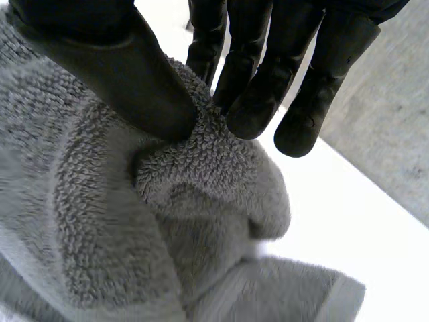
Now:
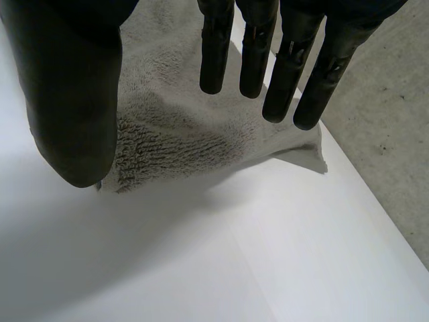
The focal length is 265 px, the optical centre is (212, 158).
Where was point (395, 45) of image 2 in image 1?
[396, 61]
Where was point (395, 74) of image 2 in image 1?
[406, 89]
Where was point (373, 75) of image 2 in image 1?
[381, 95]
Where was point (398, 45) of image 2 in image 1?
[399, 59]
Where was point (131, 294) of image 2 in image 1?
out of view
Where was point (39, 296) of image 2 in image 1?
out of view
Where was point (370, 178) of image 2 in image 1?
[413, 206]
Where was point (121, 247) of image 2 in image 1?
out of view
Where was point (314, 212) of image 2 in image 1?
[367, 311]
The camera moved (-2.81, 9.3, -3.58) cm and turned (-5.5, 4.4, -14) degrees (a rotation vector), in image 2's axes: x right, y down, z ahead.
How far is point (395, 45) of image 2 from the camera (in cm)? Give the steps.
Match in image 1: (396, 61)
Lens distortion: small
Without the rotation = (396, 61) rotated by (5.5, -4.4, 14) degrees = (393, 82)
Shift in y = 82 - 45 = 37 px
Pixels from centre = 82 - 158 = -76 px
Depth = (focal length * move down - pixels from centre * move ahead) / shift = (265 * 9.3 - (-76) * (-3.58)) / 37 = (2464.5 - 272.08) / 37 = 2192.42 / 37 = 59.3 cm
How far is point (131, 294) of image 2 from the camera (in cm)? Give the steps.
Match in image 1: out of view, so can't triangulate
Estimated depth ~ 14.8 cm
